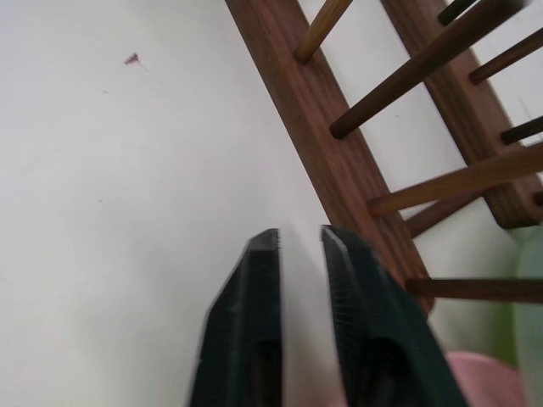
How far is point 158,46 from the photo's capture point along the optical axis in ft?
0.470

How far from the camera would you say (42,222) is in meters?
0.116

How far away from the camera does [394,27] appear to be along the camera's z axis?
0.198m

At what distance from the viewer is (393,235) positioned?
0.437 feet

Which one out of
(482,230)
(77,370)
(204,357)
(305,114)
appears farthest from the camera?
(482,230)

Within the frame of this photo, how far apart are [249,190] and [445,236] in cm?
10.4

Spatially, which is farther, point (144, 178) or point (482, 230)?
point (482, 230)

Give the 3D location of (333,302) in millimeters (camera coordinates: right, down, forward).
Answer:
(16, 24, 84)

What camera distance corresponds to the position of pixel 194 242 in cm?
13.1

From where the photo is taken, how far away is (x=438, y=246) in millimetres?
166

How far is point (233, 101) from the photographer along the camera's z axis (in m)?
0.151

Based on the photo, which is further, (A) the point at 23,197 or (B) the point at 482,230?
(B) the point at 482,230

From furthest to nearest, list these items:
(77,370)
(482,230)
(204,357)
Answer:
(482,230) > (77,370) > (204,357)

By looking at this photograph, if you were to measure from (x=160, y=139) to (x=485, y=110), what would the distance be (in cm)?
16.9

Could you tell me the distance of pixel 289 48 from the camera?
5.62 inches

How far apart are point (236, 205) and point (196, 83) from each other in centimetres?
5.7

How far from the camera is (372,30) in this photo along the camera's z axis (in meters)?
0.191

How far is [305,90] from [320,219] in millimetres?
56

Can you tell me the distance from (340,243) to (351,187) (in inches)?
2.27

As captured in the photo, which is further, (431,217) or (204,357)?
(431,217)

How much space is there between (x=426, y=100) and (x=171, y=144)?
0.479 feet

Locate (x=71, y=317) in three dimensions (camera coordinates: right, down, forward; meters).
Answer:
(-0.065, 0.038, 0.111)

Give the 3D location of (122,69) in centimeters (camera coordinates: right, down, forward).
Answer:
(-5.9, -5.5, 13.6)
